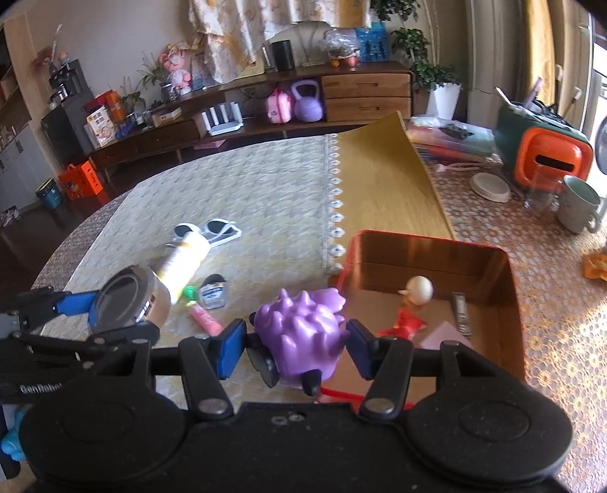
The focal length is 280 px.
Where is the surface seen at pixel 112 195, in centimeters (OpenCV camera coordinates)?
(-145.4, -49.5, 183.9)

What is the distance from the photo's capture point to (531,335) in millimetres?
239

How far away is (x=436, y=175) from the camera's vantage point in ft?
1.55

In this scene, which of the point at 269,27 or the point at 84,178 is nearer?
the point at 269,27

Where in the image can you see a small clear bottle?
(214, 294)

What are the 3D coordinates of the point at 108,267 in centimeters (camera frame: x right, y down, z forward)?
(-36.0, 1.6, 45.0)

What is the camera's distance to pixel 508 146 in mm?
388

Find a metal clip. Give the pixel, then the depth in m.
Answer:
[460, 312], 0.266 m

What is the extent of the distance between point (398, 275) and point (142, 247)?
435mm

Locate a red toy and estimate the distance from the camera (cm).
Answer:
(404, 325), 25.7 cm

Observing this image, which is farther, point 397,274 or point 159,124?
point 159,124

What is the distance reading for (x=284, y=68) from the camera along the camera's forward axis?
1527 millimetres

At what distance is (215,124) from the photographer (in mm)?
1773

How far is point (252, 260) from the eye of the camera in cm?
39.4

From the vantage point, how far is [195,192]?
0.56 meters

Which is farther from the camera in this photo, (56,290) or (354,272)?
(56,290)

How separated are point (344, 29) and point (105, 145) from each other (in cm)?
198.9

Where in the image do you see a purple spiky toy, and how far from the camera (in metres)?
[299,330], 0.116 metres

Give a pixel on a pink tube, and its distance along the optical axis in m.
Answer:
[205,318], 0.320 m

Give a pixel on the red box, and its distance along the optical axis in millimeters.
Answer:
[511,303], 220 millimeters

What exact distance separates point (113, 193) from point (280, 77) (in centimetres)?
153.5

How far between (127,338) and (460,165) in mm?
595

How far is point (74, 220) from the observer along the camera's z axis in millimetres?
1758
